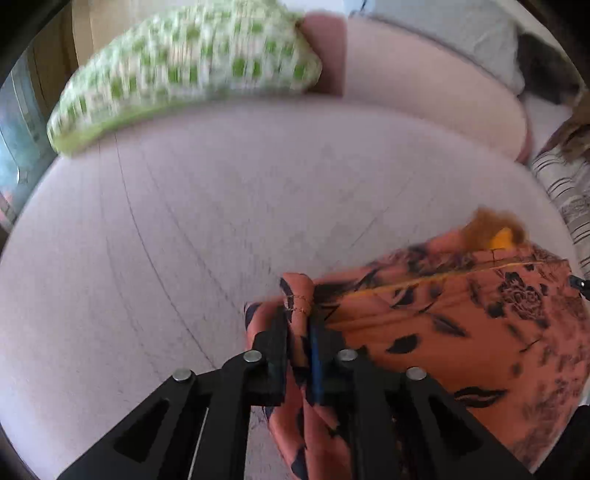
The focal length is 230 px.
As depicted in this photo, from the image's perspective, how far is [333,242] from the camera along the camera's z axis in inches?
7.33

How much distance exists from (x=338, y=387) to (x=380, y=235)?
154mm

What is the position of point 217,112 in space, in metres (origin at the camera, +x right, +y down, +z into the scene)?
(-0.120, -0.201, 0.303)

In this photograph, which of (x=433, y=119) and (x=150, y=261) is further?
(x=433, y=119)

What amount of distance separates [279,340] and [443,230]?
210mm

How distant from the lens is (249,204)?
20.2 cm

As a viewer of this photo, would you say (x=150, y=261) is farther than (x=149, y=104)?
No

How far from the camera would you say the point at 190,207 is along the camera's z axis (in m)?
0.194

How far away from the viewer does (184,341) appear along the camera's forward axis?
5.08 inches

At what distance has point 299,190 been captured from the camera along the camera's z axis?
0.713 ft

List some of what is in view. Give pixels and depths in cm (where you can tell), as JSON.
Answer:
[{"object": "grey pillow", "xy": [442, 33]}, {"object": "long pink bolster", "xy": [423, 85], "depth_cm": 34.8}, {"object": "pale pink bed sheet", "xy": [165, 258], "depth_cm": 16.1}]

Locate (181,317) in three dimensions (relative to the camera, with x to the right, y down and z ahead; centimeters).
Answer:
(-8.0, 5.3, 13.8)

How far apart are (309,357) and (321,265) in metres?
0.091

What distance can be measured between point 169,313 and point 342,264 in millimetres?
136

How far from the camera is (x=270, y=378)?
2.73 inches

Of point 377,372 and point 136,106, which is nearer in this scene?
point 377,372

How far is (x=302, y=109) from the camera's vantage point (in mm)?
333

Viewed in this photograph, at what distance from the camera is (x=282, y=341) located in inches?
3.44
